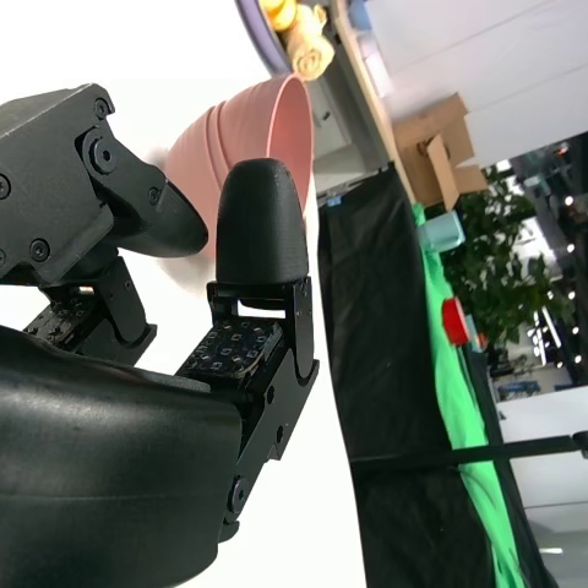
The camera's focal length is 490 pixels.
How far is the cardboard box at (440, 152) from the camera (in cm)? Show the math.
Actual size ~ 41.9 cm
Edge pixels: (425, 111), (458, 198)
Size in the image = sqrt((458 - 425)**2 + (198 - 111)**2) = 93 px
Distance from the camera = focal length * actual size / size in the image = 490 * 41.9 / 93 = 220.8 cm
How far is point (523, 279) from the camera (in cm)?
375.7
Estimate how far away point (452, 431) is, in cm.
85.2
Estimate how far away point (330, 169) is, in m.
2.168
